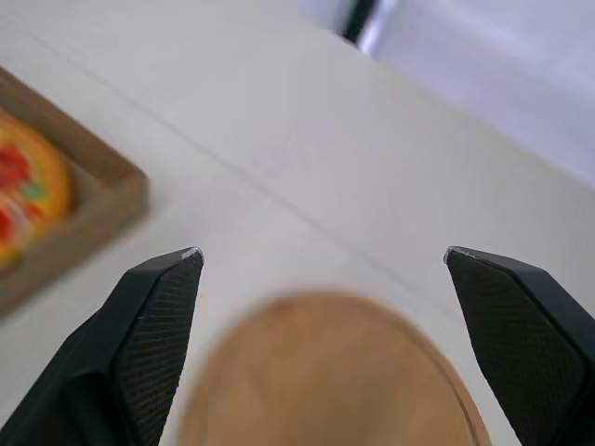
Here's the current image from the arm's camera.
Operator: How far does the spot at pixel (520, 351) sit from the spot at pixel (384, 316)? Use centimetres. No need to be exact. Leave out the unit.
Robot: 23
Operator: Straight-line distance, the spot at pixel (183, 213) to the spot at pixel (91, 186)? Use centimetres. No need to be exact. Leave out the unit.
Robot: 7
Operator: For this image, determine the depth of the spot at pixel (384, 316). Use centimetres. No need to be exact. Leave out the unit.
Robot: 29
